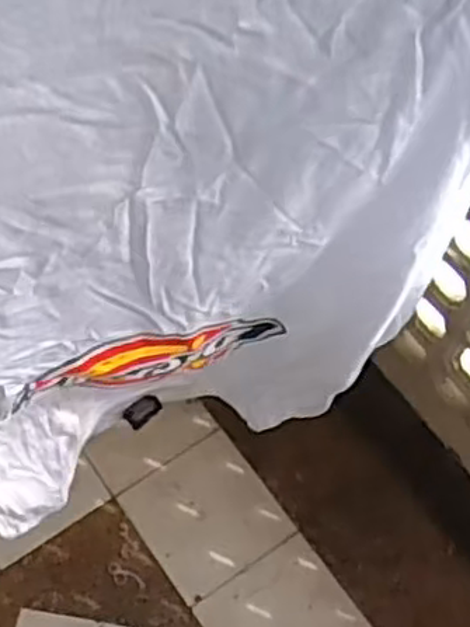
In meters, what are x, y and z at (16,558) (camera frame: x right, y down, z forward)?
(-0.323, 0.362, 1.273)

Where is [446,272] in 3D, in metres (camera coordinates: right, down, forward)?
(0.251, -0.047, 1.076)

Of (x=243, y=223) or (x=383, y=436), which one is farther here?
(x=383, y=436)

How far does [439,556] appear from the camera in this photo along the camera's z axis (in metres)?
1.297

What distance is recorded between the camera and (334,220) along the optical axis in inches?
20.85

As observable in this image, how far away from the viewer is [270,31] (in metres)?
0.401

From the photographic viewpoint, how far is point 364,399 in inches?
51.85

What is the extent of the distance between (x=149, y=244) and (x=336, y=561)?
888mm

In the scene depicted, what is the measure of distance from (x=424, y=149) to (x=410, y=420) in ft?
2.829

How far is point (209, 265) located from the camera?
550 mm

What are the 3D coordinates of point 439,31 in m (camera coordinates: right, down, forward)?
(0.092, -0.126, 0.414)

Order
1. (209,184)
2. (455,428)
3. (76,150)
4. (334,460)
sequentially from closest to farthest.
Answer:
(76,150), (209,184), (455,428), (334,460)

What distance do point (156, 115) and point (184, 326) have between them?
0.210 meters

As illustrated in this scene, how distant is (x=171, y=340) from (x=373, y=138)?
234mm

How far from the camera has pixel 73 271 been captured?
1.734ft

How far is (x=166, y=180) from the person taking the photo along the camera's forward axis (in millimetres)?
477

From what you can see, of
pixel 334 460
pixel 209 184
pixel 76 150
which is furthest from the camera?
pixel 334 460

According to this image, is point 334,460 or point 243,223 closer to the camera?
point 243,223

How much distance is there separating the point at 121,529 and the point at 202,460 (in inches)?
6.32

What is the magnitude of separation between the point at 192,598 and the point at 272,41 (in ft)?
3.306

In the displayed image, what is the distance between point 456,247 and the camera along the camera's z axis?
1.029 m

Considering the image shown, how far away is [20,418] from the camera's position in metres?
0.774
